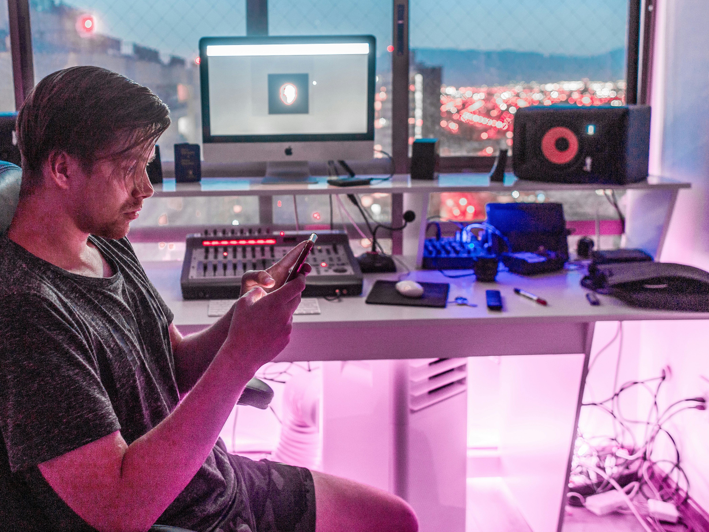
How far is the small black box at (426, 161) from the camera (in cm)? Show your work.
Edges: (425, 138), (423, 179)
Physical size ≈ 13.2 cm
Size in pixels = √((425 − 423)² + (179 − 138)²) = 41 px
Focal length ≈ 650 px
Distance = focal length × physical size ÷ size in pixels = 650 × 13.2 ÷ 41 = 209.3 cm
